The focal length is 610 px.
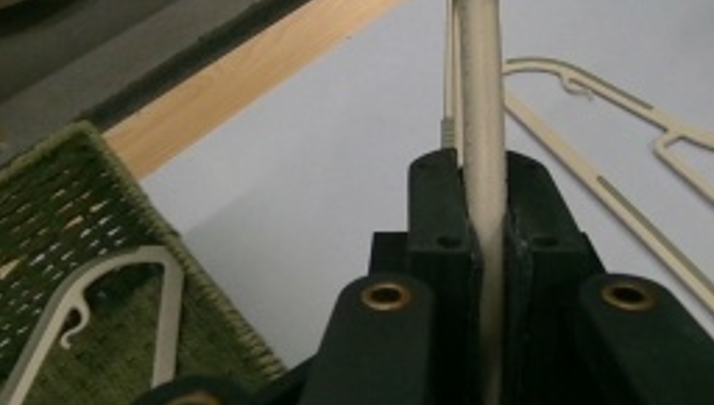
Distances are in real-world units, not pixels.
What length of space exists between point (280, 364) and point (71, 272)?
0.678ft

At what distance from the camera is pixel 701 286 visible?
1.118ft

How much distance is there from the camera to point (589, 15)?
0.50 m

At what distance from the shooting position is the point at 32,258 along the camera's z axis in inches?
14.41

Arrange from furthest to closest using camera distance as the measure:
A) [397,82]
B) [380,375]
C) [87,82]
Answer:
[87,82] → [397,82] → [380,375]

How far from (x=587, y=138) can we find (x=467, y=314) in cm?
38.1

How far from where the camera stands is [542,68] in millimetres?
467

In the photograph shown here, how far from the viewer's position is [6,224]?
1.125ft

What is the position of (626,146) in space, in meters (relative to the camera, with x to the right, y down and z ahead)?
(0.191, -0.039, 0.412)

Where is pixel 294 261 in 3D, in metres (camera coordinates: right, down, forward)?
(-0.040, 0.038, 0.408)

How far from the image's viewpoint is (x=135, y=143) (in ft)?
1.72

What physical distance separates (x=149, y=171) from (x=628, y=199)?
0.36 meters

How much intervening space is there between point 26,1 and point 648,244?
1.91 meters

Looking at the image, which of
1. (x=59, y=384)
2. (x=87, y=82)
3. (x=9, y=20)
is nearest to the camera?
(x=59, y=384)

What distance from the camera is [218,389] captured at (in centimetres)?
6.3

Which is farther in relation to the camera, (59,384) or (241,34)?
(241,34)

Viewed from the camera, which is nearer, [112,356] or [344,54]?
[112,356]

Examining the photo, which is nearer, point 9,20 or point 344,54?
point 344,54

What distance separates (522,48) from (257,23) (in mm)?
1173

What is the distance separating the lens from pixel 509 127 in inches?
17.39

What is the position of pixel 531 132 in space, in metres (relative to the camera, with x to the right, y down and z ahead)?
(0.129, -0.052, 0.436)

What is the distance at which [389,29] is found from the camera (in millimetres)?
528

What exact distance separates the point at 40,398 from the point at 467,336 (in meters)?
0.37
